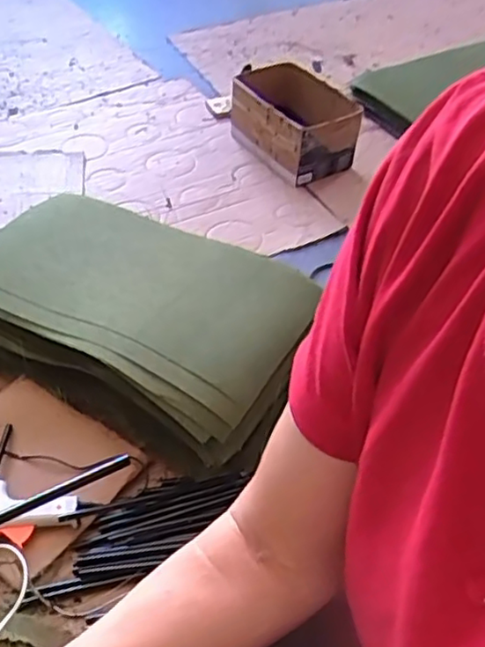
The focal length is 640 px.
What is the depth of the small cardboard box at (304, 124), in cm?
152.1
